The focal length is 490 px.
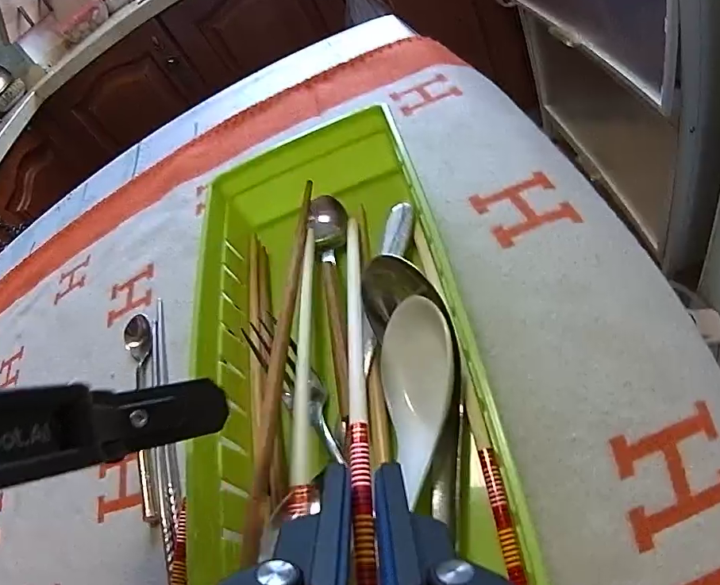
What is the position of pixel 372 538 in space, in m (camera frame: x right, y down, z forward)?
(0.003, 0.058, 0.105)

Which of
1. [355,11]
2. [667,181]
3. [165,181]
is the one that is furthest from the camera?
[355,11]

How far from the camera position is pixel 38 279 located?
442 mm

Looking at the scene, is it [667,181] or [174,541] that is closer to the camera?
[174,541]

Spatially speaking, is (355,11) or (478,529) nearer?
(478,529)

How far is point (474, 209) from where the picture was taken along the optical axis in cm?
25.6

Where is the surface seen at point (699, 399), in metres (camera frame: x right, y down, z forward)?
(0.134, 0.038, 0.154)

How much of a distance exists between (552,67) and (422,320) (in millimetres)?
1015

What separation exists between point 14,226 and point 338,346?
0.87 meters

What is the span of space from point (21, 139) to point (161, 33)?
381 mm

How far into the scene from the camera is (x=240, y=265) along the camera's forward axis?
27.4cm

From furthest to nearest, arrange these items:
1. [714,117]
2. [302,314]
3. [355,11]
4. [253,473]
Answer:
[355,11] > [714,117] > [302,314] > [253,473]

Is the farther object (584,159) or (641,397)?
(584,159)

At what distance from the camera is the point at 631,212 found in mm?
835

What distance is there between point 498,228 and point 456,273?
34 mm

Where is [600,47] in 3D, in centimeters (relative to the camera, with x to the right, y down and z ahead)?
(39.0, -41.6, 65.6)

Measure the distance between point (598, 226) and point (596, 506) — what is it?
13.8cm

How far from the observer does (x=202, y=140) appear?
1.465 ft

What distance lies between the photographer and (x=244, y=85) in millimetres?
507

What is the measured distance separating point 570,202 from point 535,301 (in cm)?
6.6

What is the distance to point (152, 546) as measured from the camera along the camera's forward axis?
20.6 centimetres

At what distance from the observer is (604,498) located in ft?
0.49

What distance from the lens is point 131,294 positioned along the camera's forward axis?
340 mm
